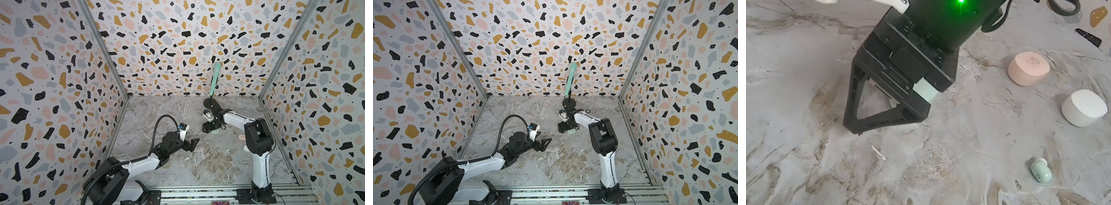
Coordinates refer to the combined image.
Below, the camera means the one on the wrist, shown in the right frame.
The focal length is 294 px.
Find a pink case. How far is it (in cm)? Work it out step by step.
Pixel: (1027, 68)
Endpoints: (1017, 55), (1037, 80)
Apparent size = sqrt((1037 - 1017)**2 + (80 - 55)**2) = 32 px
True size ~ 4.2 cm
Distance = focal length * true size / apparent size = 294 * 4.2 / 32 = 38.6 cm
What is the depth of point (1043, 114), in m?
0.38
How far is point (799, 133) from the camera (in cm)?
26.4
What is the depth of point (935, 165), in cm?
28.3
